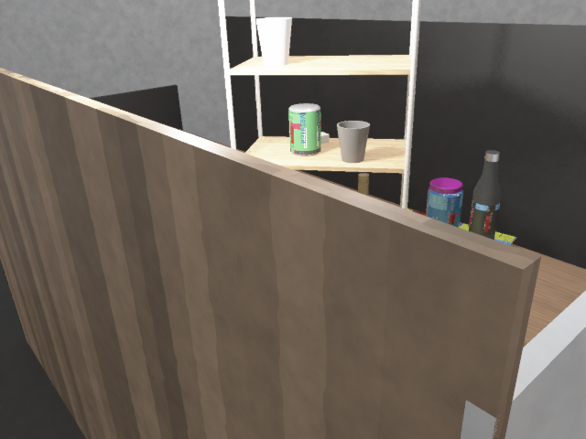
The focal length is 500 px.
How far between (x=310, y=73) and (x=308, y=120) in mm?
132

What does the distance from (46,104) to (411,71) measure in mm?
669

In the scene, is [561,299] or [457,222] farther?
[457,222]

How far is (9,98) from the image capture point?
102.3 centimetres

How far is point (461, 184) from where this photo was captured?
47.61 inches

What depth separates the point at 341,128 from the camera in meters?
1.09

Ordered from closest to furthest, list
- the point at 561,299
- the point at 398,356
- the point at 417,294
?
the point at 417,294
the point at 398,356
the point at 561,299

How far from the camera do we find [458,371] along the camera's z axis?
1.029 feet

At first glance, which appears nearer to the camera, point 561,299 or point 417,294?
point 417,294

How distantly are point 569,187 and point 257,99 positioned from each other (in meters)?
0.87

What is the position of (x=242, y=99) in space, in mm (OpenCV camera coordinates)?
(-241, -571, 2373)

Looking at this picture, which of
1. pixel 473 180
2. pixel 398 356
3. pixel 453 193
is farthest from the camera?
pixel 473 180

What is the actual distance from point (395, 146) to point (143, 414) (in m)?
0.81

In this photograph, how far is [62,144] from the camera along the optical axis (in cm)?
83.2

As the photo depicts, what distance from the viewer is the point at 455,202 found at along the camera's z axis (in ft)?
3.94

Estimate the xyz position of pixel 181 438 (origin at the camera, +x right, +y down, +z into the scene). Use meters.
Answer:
(-0.182, 0.358, 0.817)

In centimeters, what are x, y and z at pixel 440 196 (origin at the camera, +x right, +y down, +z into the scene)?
(35.4, -5.6, 119.7)

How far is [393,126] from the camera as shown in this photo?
1.74 meters

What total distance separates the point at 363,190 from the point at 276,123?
2.877 feet

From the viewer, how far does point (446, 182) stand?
4.014 ft

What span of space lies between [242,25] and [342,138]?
1341 millimetres

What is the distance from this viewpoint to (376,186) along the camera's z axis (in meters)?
1.88

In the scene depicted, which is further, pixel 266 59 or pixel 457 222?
pixel 457 222
